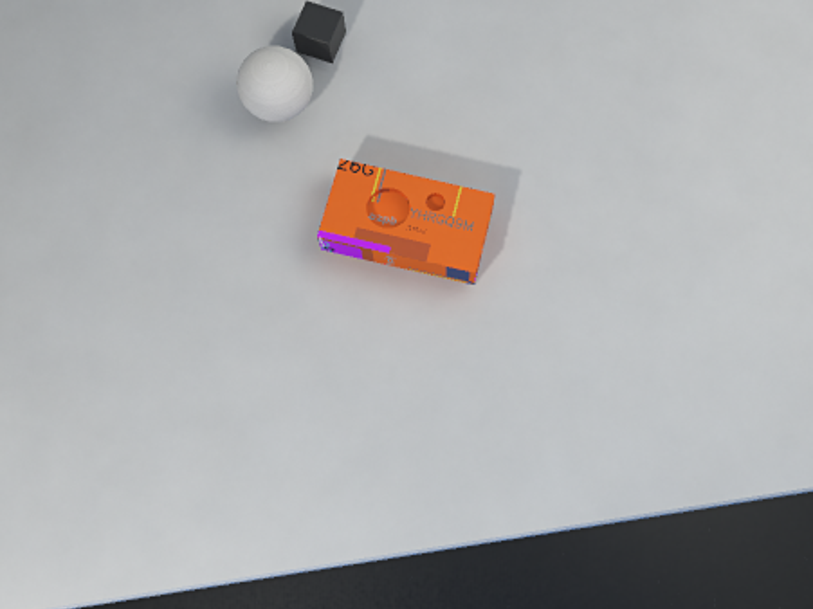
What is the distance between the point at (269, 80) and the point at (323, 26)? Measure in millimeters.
74
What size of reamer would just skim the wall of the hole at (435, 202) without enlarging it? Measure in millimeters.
14
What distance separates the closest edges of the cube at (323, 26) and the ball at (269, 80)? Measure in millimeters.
17
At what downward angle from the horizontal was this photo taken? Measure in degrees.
74
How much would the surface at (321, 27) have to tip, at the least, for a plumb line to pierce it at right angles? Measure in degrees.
1
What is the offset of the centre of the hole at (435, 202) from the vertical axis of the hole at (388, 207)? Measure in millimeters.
35
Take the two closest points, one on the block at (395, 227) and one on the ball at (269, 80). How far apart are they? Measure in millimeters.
52
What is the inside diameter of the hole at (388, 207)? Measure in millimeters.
32
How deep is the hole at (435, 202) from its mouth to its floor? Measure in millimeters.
6
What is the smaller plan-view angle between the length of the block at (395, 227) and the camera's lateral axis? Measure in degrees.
14
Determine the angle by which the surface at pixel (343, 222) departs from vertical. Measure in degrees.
90
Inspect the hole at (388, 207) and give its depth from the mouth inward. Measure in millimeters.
7
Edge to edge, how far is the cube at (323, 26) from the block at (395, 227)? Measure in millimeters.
96
